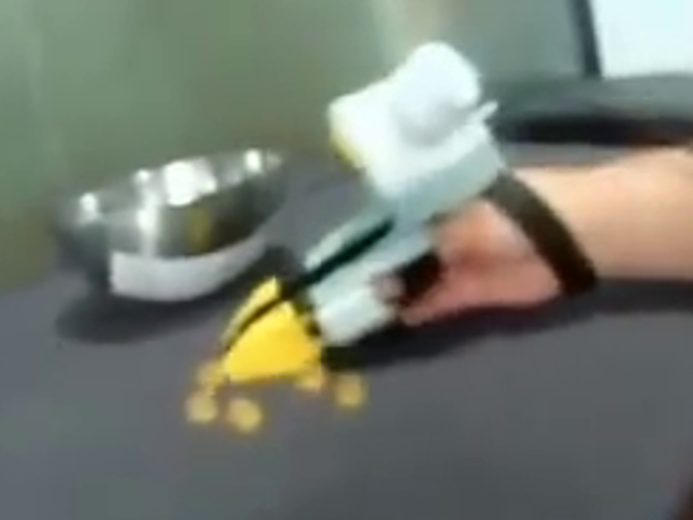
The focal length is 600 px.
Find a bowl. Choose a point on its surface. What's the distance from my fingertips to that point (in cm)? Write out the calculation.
Where the fingertips would meet: at (281, 499), depth ~ 12.4 cm
Bowl: at (177, 228), depth ~ 39.8 cm
Forward = object depth - fingertip depth = 39.8 - 12.4 = 27.4 cm
Right of the fingertips ~ -7.5 cm
Down from the fingertips ~ -7.6 cm
Straight-line distance = sqrt(forward**2 + right**2 + down**2) = sqrt(27.4**2 + (-7.5)**2 + (-7.6)**2) = 29.4 cm
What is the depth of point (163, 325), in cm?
43.2
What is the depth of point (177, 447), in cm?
27.8
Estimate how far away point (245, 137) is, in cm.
88.1
